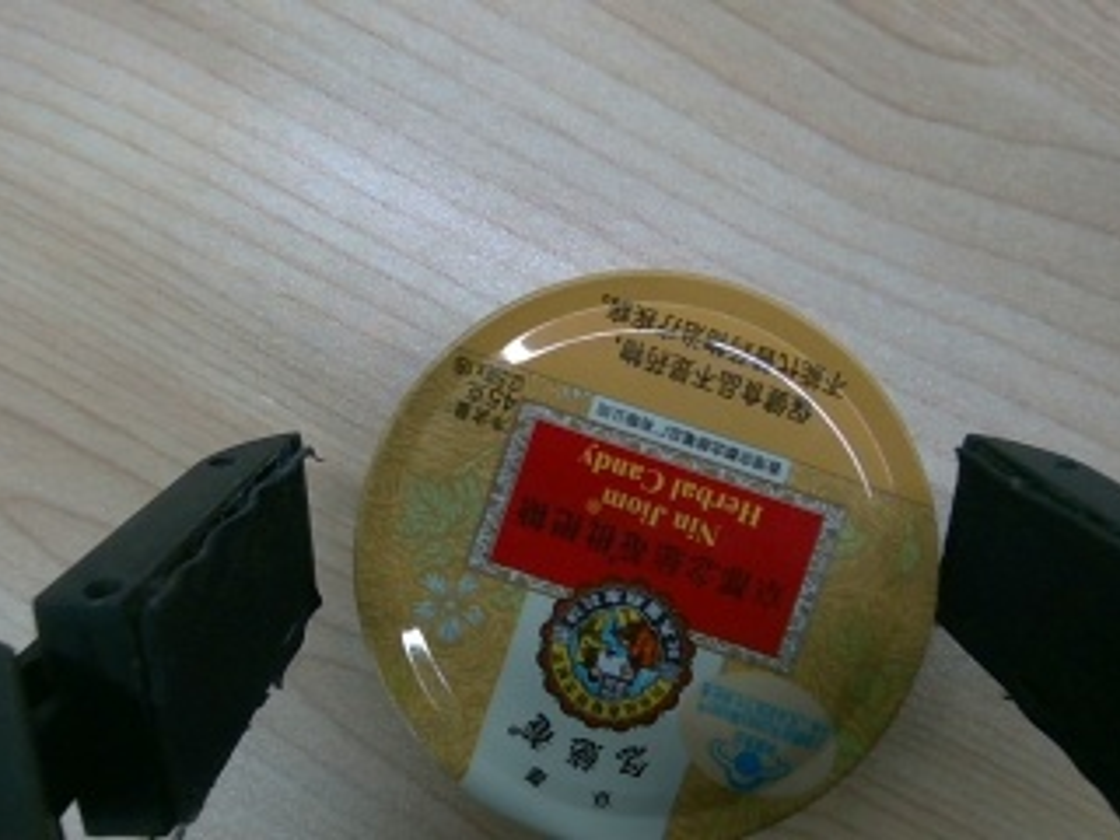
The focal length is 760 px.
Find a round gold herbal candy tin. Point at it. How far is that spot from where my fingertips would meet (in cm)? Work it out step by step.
Where the fingertips would meet: at (618, 463), depth ≈ 11.2 cm
Round gold herbal candy tin: at (645, 568), depth ≈ 8.0 cm
Forward = object depth - fingertip depth = 8.0 - 11.2 = -3.2 cm
Right of the fingertips ≈ 0.0 cm
Down from the fingertips ≈ 0.9 cm
Straight-line distance = √(forward² + right² + down²) = √((-3.2)² + 0.0² + 0.9²) = 3.3 cm
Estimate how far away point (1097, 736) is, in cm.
6.9
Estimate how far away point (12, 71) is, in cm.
11.8
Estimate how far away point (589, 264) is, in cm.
11.7
